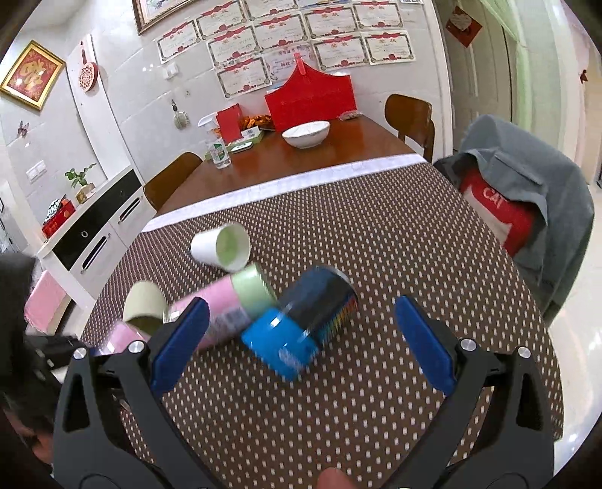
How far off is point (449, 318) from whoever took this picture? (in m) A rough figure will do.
0.20 m.
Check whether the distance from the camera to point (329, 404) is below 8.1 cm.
No.
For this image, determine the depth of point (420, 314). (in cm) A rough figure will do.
9 cm.
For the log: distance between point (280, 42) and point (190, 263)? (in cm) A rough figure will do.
118 cm.
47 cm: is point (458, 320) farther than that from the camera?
No.
